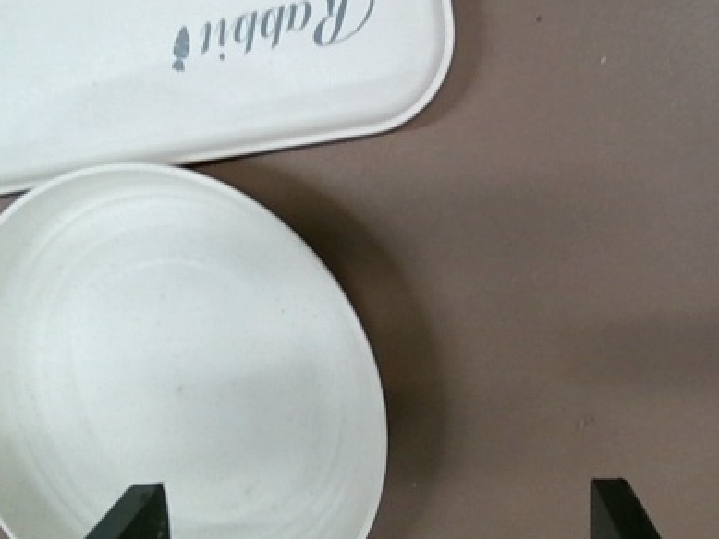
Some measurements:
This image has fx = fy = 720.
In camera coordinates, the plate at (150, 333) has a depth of 304 millimeters.
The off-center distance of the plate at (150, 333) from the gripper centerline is 106 millimeters to the left.
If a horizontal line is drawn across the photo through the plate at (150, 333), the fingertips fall below it.
